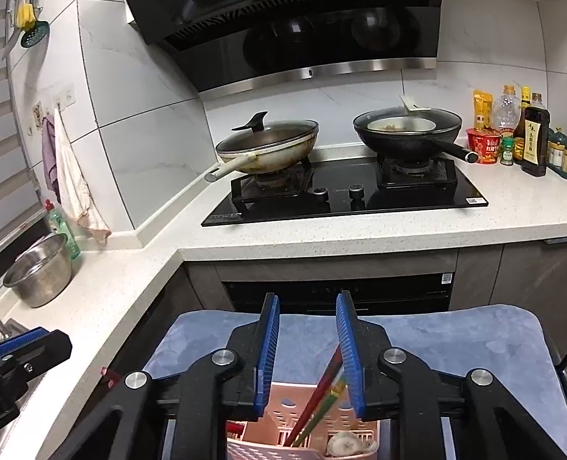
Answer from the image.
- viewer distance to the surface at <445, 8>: 69 cm
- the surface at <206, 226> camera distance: 78 cm
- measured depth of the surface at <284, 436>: 29 cm
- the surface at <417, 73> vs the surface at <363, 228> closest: The surface at <363, 228>
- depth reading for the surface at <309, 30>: 74 cm
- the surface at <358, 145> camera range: 103 cm
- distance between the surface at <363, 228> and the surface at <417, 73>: 68 cm
